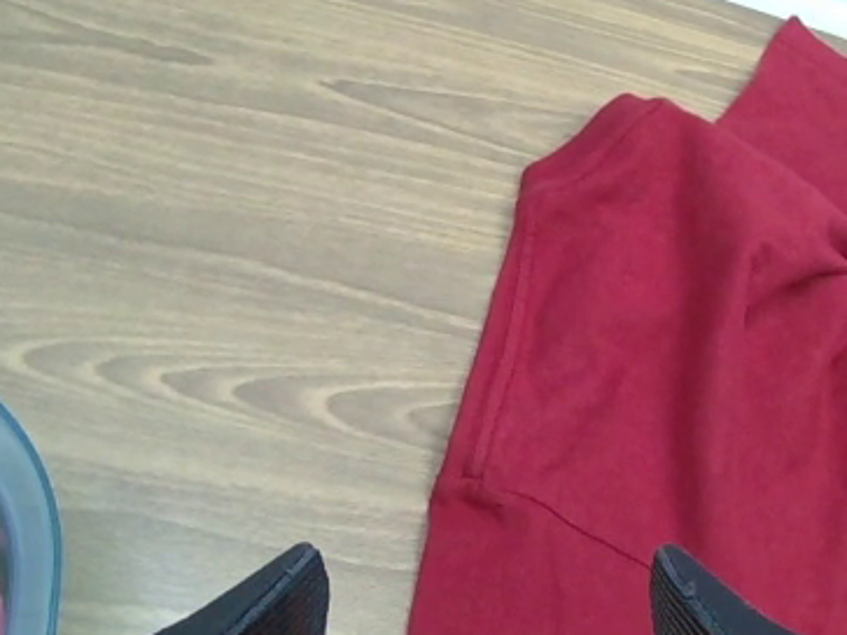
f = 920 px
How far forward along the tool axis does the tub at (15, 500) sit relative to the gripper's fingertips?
approximately 6.8 cm
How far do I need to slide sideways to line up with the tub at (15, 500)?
13.2 cm to the left
